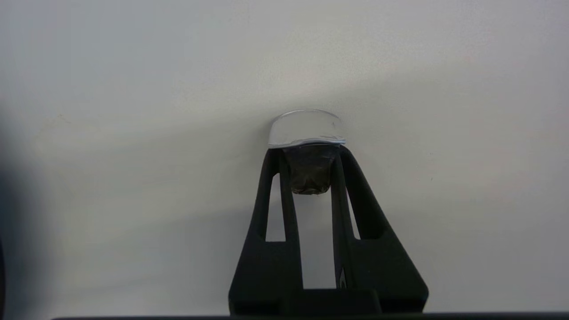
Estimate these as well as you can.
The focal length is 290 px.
Q: distance between the coffee capsule at (310,171) and the white table at (133,111)?
8.5 centimeters

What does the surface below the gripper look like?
Plain, smooth and whitish

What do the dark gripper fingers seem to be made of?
Black plastic

Depth to the coffee capsule at (310,171), please.
11.4 centimeters

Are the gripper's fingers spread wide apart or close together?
The fingers are fairly close together, with a narrow gap between them.

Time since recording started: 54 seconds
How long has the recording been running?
54 seconds

Can you tell me which is farther away, pixel (182,189) or pixel (300,138)?
Pixel (182,189)

